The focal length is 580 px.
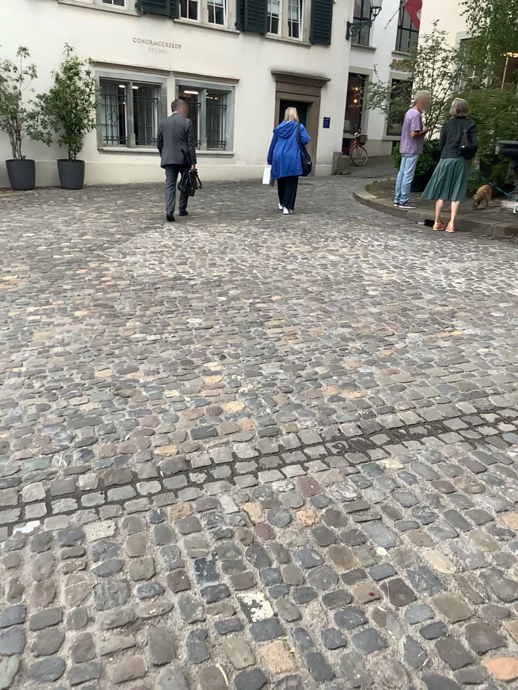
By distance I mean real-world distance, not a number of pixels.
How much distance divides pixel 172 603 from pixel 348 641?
20.6 inches

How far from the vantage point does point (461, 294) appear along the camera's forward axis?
191 inches

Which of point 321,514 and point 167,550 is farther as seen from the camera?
point 321,514

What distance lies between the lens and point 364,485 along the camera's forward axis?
91.3 inches

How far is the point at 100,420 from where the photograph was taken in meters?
2.80

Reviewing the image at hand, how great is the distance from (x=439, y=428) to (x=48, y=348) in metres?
2.41

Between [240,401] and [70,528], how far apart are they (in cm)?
114

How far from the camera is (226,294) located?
480 cm

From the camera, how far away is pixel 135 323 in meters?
4.09

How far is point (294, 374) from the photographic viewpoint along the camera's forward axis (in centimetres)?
331

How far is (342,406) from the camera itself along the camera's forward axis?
9.72ft

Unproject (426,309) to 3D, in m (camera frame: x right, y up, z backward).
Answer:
(1.29, 0.21, -4.43)

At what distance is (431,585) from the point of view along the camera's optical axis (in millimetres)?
1791

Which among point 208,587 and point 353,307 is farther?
point 353,307

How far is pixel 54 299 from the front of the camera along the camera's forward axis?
15.0ft

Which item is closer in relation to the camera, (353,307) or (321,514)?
(321,514)

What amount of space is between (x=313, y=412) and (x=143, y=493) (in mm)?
993

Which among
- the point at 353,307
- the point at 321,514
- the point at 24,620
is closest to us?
the point at 24,620

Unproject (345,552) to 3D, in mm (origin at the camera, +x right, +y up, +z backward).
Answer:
(294, -724, -1940)

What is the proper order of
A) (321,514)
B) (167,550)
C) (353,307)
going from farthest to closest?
(353,307), (321,514), (167,550)

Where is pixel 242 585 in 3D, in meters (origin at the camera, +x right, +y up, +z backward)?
(-0.05, -0.77, -1.80)

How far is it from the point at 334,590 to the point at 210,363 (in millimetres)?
1843

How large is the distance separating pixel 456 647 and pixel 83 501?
1387 millimetres
